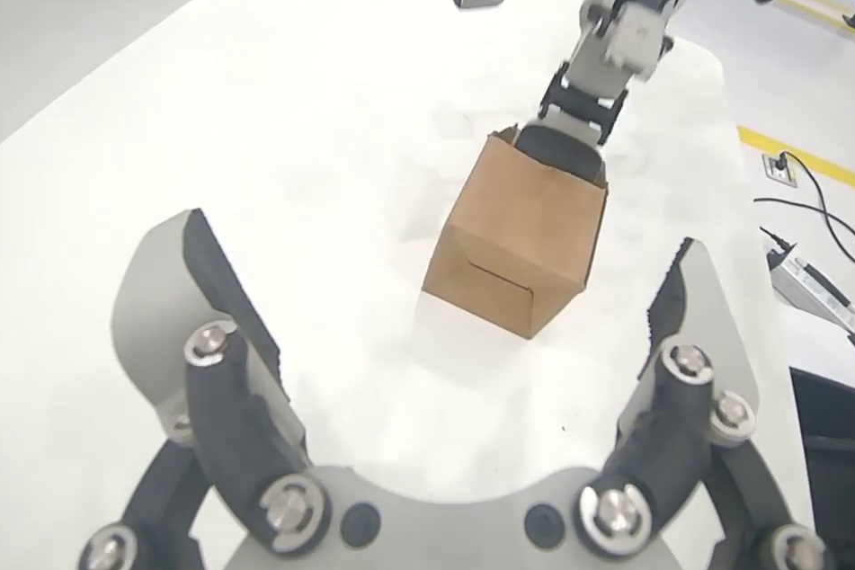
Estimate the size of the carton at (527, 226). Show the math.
Actual span ≈ 13.6 cm
Opposite edges: (485, 319), (570, 136)
Span in the image = sqrt((570 - 485)^2 + (319 - 136)^2) = 202 px
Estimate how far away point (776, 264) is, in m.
1.150
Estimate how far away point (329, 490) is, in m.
0.063
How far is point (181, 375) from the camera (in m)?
0.077
